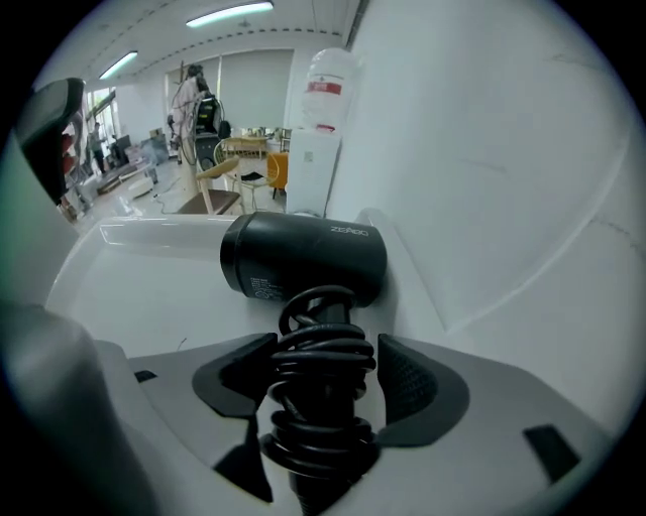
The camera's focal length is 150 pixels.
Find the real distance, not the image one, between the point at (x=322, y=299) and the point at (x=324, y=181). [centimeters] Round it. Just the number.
102
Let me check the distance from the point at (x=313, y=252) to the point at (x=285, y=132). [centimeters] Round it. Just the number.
491
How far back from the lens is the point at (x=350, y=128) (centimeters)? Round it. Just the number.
65
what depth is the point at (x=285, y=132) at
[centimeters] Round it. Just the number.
346
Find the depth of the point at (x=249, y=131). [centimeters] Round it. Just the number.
332
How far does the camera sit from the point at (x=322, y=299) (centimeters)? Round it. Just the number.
12
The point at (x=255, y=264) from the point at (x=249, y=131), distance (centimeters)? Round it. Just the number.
519
